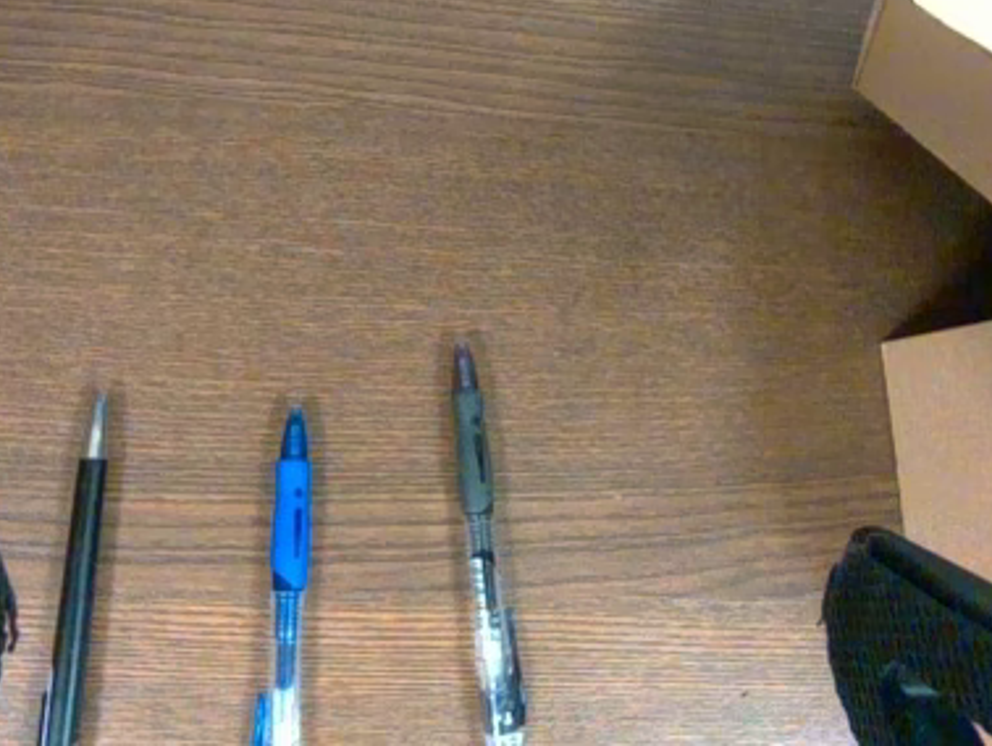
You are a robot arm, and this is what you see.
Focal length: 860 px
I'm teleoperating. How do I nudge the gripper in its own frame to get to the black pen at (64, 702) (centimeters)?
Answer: Left by 11 centimeters, down by 16 centimeters and forward by 11 centimeters.
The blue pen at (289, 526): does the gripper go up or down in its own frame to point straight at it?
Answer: Down.
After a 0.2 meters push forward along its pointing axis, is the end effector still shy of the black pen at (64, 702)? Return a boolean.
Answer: False
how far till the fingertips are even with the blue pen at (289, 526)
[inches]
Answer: ~5 inches.
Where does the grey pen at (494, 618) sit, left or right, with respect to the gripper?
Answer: Right.
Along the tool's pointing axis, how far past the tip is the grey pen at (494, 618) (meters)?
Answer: ~0.13 meters.
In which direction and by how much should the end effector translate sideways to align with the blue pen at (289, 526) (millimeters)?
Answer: Left by 45 millimeters.
